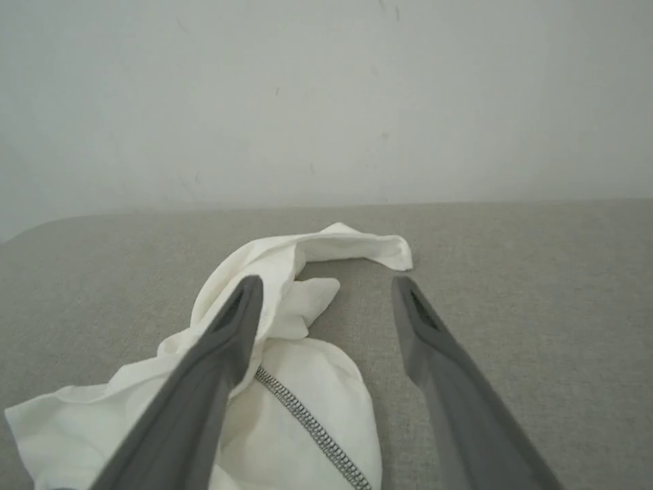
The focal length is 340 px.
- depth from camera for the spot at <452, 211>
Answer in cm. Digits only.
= 37.2
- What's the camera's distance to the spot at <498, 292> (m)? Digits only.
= 0.261
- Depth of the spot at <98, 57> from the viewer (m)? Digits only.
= 0.517
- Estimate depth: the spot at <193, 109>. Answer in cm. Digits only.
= 54.0
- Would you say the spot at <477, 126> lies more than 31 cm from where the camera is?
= Yes.
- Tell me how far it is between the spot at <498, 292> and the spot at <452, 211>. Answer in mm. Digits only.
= 134
